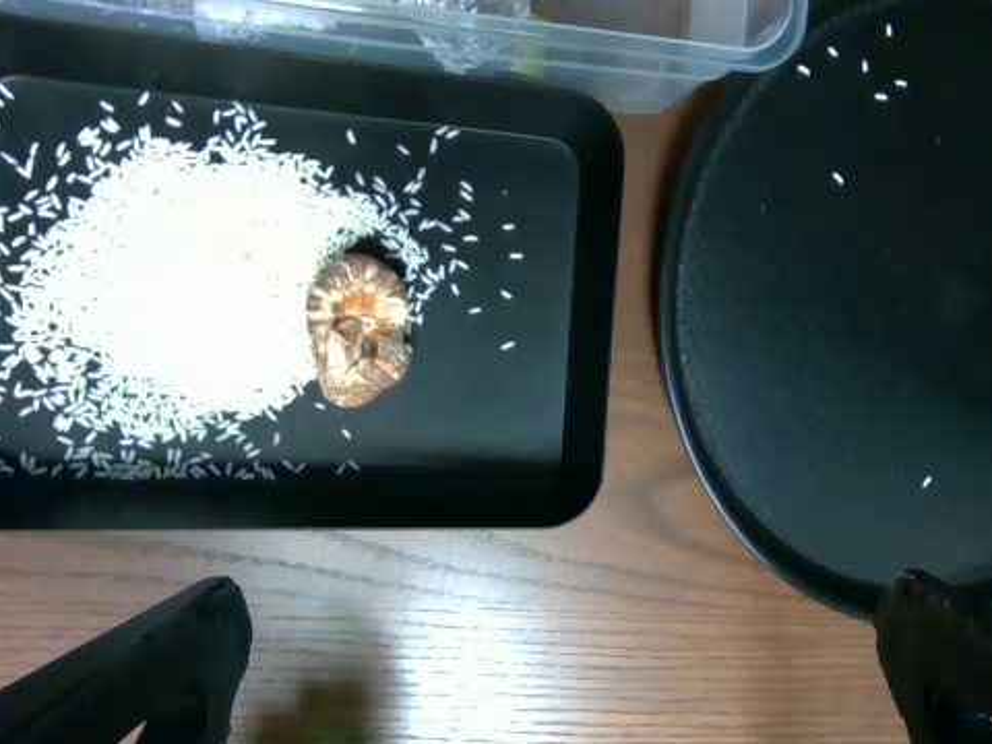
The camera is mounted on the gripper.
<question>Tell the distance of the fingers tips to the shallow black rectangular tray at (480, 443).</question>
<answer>231 mm</answer>
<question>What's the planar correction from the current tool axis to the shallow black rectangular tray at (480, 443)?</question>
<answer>left by 41 mm, down by 101 mm</answer>
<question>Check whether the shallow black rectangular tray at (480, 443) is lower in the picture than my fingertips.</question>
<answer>no</answer>
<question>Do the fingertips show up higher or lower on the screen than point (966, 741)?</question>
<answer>higher</answer>
